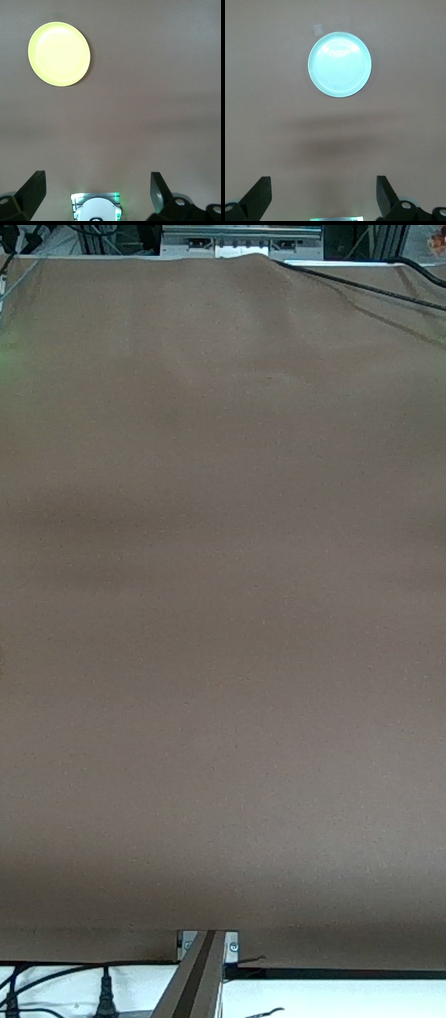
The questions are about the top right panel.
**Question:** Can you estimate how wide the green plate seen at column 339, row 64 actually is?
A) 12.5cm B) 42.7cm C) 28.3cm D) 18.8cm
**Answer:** D) 18.8cm

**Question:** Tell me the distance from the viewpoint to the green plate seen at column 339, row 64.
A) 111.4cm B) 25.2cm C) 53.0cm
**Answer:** C) 53.0cm

